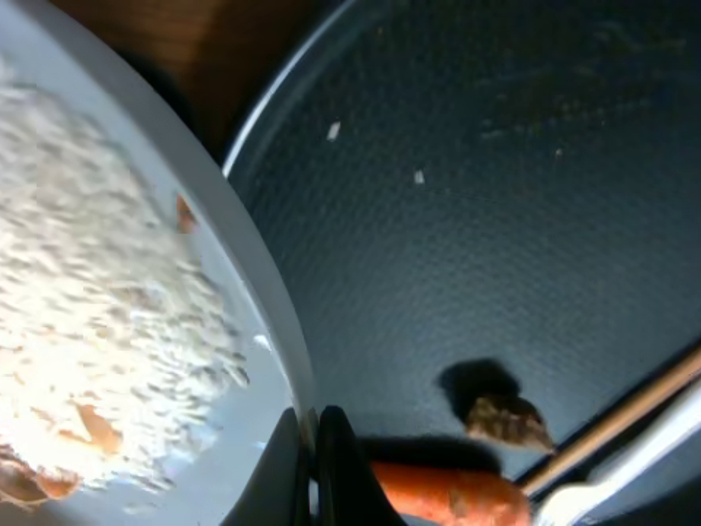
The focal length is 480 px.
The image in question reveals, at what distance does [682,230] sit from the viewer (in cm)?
23.4

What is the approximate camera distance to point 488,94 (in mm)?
195

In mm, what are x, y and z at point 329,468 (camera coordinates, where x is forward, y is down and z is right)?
(70, 30, -3)

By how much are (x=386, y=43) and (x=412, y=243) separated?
8.4 centimetres

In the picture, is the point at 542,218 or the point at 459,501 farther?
the point at 459,501

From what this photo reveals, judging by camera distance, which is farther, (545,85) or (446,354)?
(446,354)

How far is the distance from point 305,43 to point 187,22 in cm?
4.5

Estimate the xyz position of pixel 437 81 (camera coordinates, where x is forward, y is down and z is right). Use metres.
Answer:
(0.190, -0.072, 0.034)

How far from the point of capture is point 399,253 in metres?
0.217

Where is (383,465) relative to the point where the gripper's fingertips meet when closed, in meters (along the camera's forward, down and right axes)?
(0.169, 0.078, 0.025)

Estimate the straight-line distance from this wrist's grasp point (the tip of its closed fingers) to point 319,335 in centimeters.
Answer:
13.3

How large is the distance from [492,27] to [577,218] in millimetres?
94

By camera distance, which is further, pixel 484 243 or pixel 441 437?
pixel 441 437

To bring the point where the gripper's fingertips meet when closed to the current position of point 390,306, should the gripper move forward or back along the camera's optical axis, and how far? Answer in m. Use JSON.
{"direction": "forward", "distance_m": 0.132}

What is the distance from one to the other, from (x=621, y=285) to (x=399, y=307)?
0.111m

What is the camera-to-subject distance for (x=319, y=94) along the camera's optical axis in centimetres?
18.5

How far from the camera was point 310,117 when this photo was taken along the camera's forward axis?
0.188 m

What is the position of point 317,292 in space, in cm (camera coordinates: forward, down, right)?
(21.8, 1.4, -1.5)

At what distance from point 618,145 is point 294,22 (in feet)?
0.482

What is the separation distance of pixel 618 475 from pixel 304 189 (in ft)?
0.839

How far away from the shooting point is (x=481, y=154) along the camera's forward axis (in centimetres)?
20.5

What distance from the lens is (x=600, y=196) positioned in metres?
0.221

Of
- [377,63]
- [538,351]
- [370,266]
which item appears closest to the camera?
[377,63]

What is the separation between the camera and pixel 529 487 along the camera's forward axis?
286mm

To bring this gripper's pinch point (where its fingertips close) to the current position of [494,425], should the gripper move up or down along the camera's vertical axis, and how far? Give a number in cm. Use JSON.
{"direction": "down", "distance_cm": 5.1}

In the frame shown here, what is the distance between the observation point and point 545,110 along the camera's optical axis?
0.662 feet

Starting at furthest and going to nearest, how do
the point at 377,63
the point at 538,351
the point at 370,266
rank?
the point at 538,351, the point at 370,266, the point at 377,63
